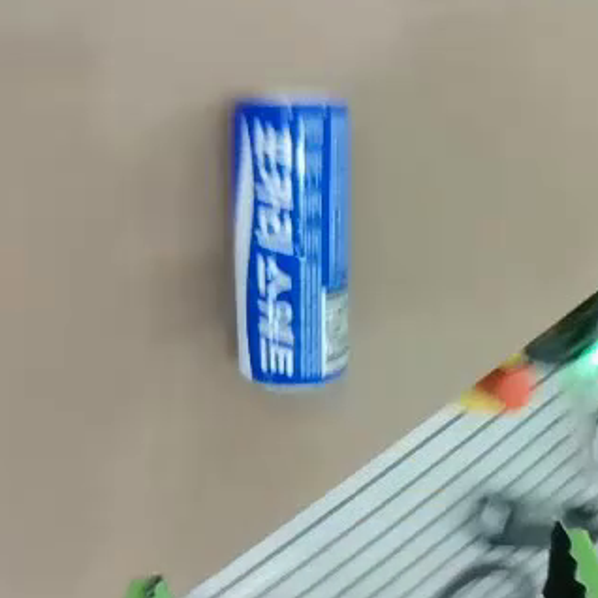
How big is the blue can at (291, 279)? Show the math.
Physical size ≈ 12.6 cm
Edges: (291, 96), (291, 386)
Apparent size = 386 − 96 = 290 px
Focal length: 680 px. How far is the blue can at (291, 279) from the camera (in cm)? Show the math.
Distance from the camera = focal length × physical size ÷ apparent size = 680 × 12.6 ÷ 290 = 29.5 cm
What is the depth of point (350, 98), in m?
0.33
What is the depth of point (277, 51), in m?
0.30
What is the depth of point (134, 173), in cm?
28.6
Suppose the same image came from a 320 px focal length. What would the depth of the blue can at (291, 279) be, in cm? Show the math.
Distance from the camera = focal length × physical size ÷ apparent size = 320 × 12.6 ÷ 290 = 13.9 cm
